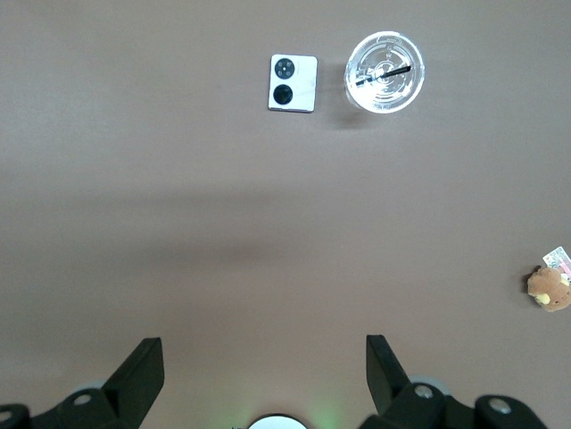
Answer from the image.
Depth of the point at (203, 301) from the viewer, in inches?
The point at (203, 301) sits about 25.6 in away.

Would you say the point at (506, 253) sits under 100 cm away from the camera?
Yes.

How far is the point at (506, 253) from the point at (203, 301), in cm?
Best guess: 56.0 cm.

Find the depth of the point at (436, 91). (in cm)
I'd estimate 56.2 cm.

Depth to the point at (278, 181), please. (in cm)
That's 60.1 cm.

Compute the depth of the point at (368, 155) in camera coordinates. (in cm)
Depth: 58.7 cm.

